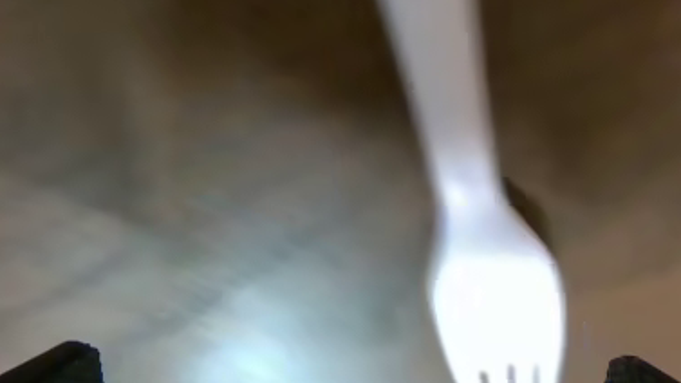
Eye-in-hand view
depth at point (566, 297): 12.9 cm.
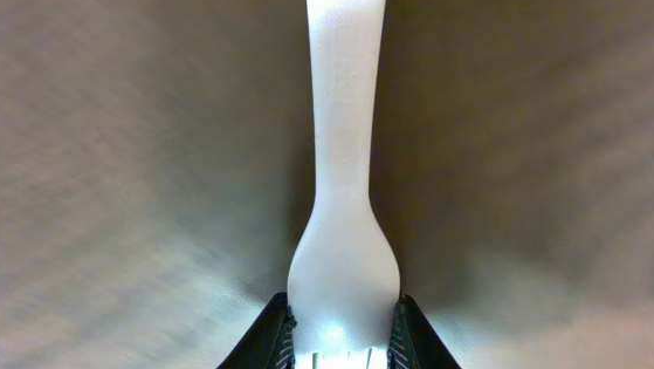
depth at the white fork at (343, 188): 8.8 cm.
